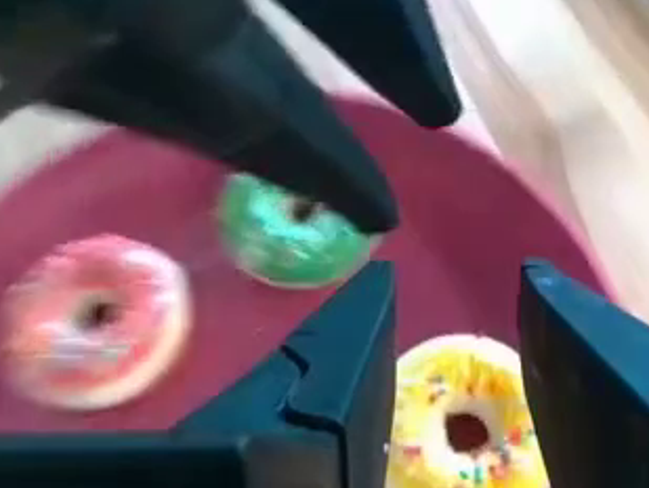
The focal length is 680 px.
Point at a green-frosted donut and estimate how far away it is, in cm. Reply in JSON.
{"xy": [295, 245], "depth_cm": 19.1}
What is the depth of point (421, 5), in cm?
15.7
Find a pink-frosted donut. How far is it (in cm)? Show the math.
Pixel: (95, 318)
Opposite edges: (3, 322), (190, 322)
Size in pixels = 190 - 3 = 187 px
Physical size: about 5.0 cm
Distance = focal length * physical size / size in pixels = 680 * 5.0 / 187 = 18.2 cm
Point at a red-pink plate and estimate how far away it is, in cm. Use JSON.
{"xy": [131, 188], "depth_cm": 20.9}
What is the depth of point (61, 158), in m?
0.202
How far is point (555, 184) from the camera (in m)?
0.227
